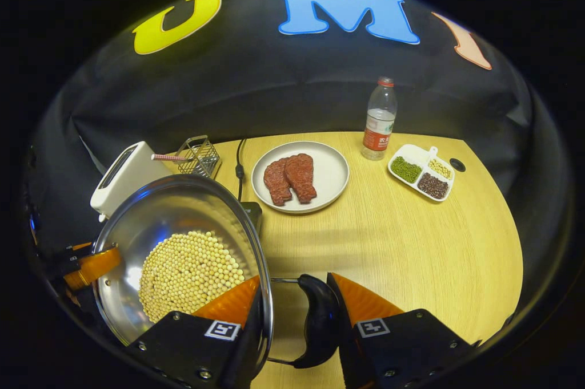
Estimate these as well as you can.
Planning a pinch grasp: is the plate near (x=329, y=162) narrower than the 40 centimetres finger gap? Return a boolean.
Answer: true
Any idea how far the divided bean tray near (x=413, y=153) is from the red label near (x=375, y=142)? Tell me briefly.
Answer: Approximately 12.4 centimetres.
